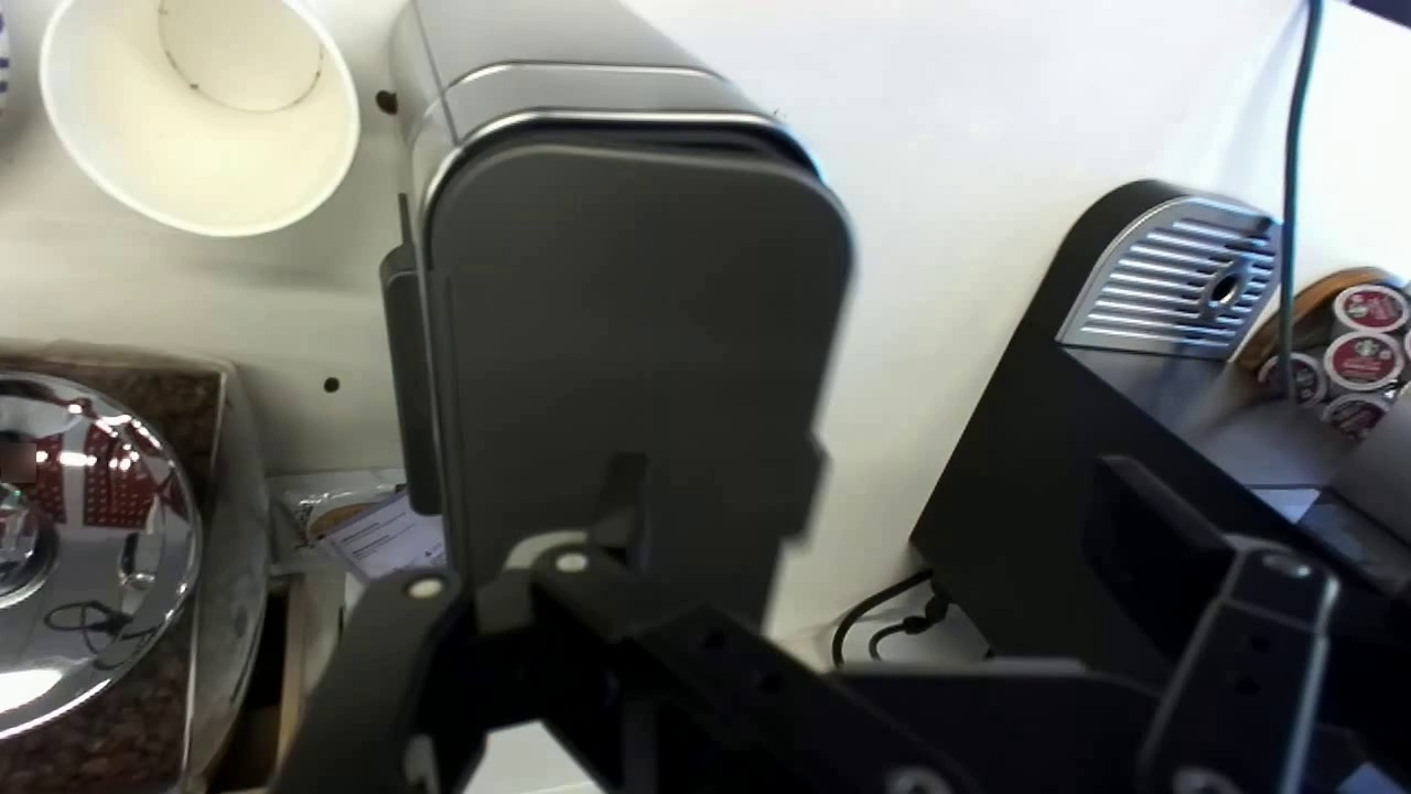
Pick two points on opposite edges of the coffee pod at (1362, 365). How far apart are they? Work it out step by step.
Actual size ≈ 4.7 cm
Endpoints: (1361, 332), (1364, 392)
Size in pixels = √((1364 − 1361)² + (392 − 332)²) = 60 px
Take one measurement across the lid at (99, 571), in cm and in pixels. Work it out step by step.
Actual size ≈ 10.6 cm
Endpoints: (99, 395), (99, 690)
Size in pixels = 690 − 395 = 295 px
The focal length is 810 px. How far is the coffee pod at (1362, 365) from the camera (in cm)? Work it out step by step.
Depth = focal length × actual size ÷ size in pixels = 810 × 4.7 ÷ 60 = 63.5 cm
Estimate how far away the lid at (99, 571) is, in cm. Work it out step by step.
Depth = focal length × actual size ÷ size in pixels = 810 × 10.6 ÷ 295 = 29.1 cm
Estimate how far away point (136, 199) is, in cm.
27.0
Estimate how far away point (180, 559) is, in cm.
30.8
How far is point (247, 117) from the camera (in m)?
0.354
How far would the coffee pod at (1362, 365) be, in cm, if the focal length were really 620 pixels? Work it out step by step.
Depth = focal length × actual size ÷ size in pixels = 620 × 4.7 ÷ 60 = 48.6 cm
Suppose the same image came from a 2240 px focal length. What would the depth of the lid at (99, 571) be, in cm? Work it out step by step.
Depth = focal length × actual size ÷ size in pixels = 2240 × 10.6 ÷ 295 = 80.5 cm
